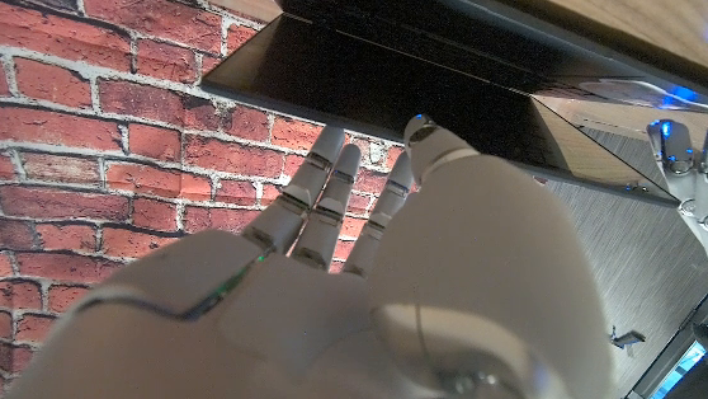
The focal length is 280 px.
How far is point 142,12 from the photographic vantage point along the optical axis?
0.501m

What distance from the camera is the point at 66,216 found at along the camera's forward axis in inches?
23.35

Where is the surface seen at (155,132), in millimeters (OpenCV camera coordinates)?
(-381, -117, 578)

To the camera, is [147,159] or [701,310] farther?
[701,310]

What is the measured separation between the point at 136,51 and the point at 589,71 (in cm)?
64.6

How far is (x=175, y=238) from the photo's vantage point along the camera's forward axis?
64.2 centimetres

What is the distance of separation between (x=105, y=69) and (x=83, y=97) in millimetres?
60

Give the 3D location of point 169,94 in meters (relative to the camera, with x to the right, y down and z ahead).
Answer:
(-0.342, -0.180, 0.560)

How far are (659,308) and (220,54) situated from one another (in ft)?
7.166

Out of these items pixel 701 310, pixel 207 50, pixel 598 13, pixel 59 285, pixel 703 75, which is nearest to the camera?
pixel 598 13

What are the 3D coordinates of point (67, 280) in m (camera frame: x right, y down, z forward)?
(-0.602, 0.159, 0.635)

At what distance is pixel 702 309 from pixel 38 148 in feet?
8.212

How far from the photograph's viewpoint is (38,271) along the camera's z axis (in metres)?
0.620

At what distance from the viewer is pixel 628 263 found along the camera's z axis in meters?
1.382

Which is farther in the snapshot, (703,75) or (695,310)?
(695,310)

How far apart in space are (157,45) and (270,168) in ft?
0.892

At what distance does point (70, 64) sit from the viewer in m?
0.501

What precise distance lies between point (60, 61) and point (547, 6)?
26.76 inches

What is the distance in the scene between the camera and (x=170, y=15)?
1.677 feet

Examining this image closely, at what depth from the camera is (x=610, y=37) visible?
134 millimetres

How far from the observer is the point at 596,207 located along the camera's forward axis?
54.74 inches

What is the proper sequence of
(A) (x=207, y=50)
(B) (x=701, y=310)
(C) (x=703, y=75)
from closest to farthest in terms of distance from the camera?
(C) (x=703, y=75) < (A) (x=207, y=50) < (B) (x=701, y=310)

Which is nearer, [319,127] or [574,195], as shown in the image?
[319,127]
